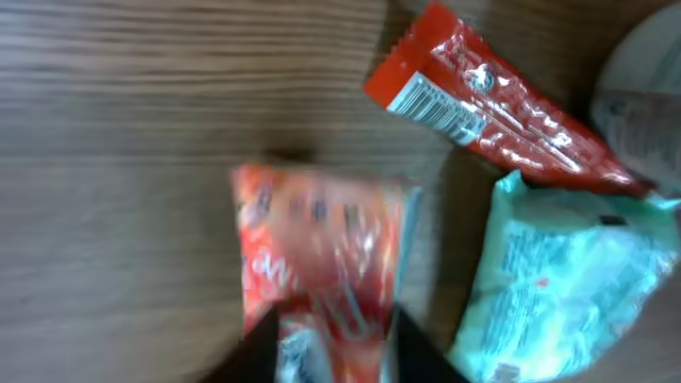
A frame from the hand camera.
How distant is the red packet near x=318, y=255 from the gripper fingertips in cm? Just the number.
2.1
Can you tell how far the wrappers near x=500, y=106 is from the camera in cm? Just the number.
11.8
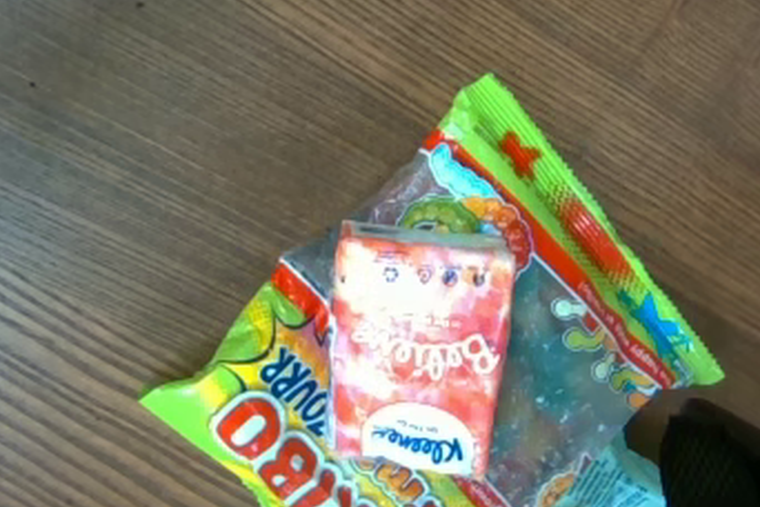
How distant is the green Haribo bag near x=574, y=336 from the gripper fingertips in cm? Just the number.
16.7
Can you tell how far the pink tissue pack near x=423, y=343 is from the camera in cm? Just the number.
21.0
